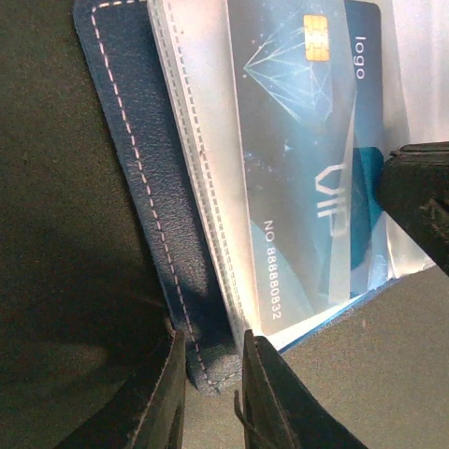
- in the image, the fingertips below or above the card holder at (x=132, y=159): Below.
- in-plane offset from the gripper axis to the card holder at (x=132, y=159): Left by 19 millimetres and up by 49 millimetres.
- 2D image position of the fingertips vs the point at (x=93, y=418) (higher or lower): Higher.
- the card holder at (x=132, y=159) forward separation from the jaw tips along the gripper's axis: 10 millimetres.
